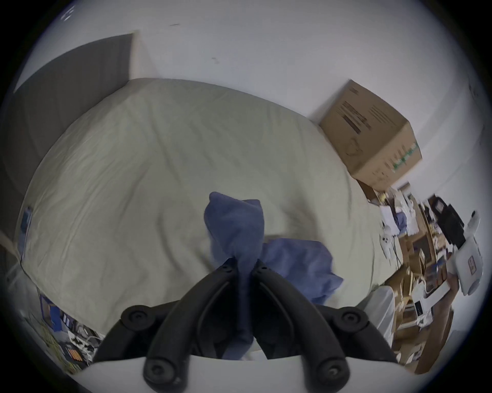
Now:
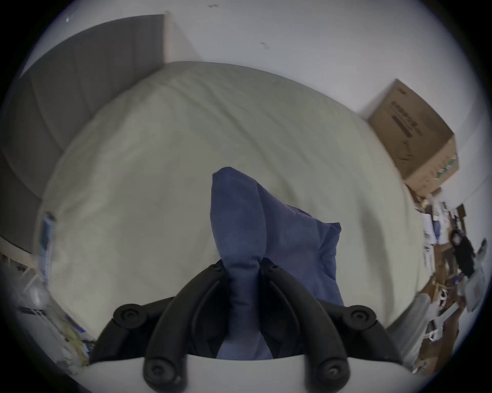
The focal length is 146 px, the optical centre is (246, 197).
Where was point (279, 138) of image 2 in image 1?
[189, 142]
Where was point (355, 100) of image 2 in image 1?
[306, 105]
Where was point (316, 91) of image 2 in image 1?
[262, 99]
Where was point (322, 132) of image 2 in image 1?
[241, 134]
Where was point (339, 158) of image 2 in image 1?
[251, 154]
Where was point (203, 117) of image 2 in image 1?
[137, 130]
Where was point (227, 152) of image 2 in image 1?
[143, 155]
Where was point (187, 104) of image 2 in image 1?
[130, 121]
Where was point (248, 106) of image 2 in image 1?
[175, 118]
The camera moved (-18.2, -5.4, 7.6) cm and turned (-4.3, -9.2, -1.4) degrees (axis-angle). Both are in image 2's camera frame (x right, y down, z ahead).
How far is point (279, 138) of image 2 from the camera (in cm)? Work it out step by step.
Same point in image 1: (189, 142)
Lens distortion: too large to triangulate
Depth by eye ≈ 32.9 cm
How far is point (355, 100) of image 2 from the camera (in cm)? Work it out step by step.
Same point in image 1: (306, 105)
Lens distortion: too large to triangulate
Depth by eye ≈ 69.8 cm
